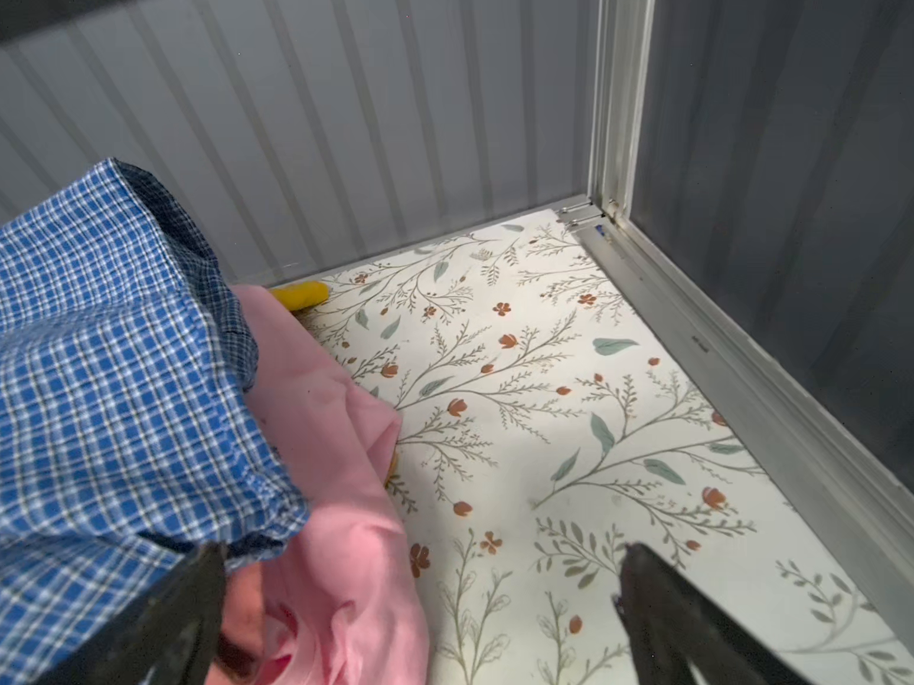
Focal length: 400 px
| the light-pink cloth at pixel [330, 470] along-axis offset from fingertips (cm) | 10 |
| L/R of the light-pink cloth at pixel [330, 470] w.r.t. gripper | left |
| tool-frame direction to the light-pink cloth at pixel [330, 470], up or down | down |
